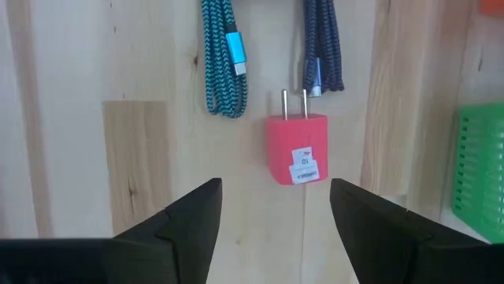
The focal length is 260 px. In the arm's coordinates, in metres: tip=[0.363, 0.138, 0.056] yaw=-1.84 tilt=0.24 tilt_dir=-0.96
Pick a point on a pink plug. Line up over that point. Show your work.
Pink plug: pixel (297, 147)
Going straight down, the gripper lands at: (253, 153)
Gap right in the picture ≈ 0.020 m
Gap up in the picture ≈ 0.010 m
Picture right, in the arm's axes = (cos(yaw), sin(yaw)) = (cos(-1.84), sin(-1.84)) = (-0.266, -0.964)
Picture up, in the arm's axes = (-sin(yaw), cos(yaw)) = (0.964, -0.266)
Move = gap right · picture right + gap up · picture up = 0.020 · (-0.266, -0.964) + 0.010 · (0.964, -0.266) = (0.004, -0.022) m
Target = tip + move = (0.363, 0.138) + (0.004, -0.022) = (0.367, 0.116) m
Distance to move = √(0.004² + (-0.022)²) = 0.022 m
Lined up before the move (within 0.02 m)? 0.022 ≥ 0.02, so no
